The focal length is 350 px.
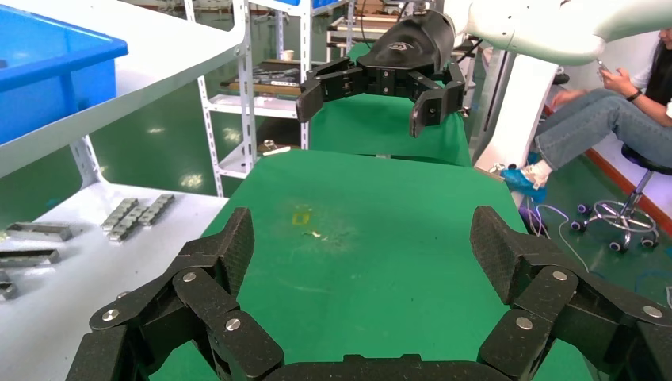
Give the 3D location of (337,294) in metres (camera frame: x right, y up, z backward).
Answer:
(0.002, -0.151, -0.524)

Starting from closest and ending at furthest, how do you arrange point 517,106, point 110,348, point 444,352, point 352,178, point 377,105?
point 110,348 < point 444,352 < point 352,178 < point 377,105 < point 517,106

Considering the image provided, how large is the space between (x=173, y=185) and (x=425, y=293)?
199.5 cm

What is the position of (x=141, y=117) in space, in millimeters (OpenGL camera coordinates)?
(-1692, 672, -2965)

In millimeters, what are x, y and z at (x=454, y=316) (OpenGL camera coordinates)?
(172, -178, -502)

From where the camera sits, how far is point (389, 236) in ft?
2.120

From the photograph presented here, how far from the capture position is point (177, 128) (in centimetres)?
280.6

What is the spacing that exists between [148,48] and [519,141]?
1.879 metres

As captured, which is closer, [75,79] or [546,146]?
[75,79]

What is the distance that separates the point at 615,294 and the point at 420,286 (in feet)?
1.537

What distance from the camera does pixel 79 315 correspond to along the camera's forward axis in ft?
1.920

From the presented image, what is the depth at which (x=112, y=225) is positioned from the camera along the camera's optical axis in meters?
0.771

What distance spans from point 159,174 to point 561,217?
261.4 centimetres

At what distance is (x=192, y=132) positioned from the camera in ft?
9.074

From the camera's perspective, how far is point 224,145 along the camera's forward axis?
2.537m

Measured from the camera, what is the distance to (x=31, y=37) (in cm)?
39.2

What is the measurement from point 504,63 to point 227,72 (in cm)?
271.6

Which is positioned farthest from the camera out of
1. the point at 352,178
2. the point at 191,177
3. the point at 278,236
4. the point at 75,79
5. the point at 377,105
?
the point at 191,177

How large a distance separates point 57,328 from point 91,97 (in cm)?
42.2

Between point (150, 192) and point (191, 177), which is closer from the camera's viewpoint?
point (150, 192)

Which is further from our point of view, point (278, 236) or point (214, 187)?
point (214, 187)

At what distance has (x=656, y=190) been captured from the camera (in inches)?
84.92

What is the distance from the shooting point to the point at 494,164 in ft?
6.649
